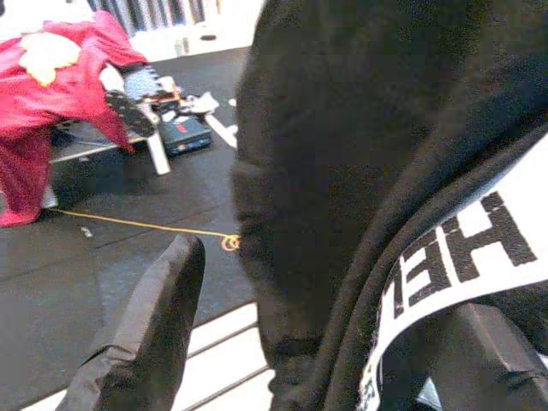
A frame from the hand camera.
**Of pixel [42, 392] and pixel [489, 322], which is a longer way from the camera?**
Pixel [42, 392].

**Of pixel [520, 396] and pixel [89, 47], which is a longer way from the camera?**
Pixel [89, 47].

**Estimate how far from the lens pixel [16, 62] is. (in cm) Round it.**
The depth is 112 centimetres.

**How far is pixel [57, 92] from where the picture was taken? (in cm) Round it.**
Estimated at 109 centimetres.

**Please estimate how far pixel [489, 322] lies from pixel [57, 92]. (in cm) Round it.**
roughly 131 centimetres

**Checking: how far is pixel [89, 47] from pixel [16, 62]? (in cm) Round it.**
Straight line: 23 centimetres.

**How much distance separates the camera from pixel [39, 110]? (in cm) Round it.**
It's 103 centimetres away.

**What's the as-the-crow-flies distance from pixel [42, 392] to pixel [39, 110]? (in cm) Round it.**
approx 77 centimetres

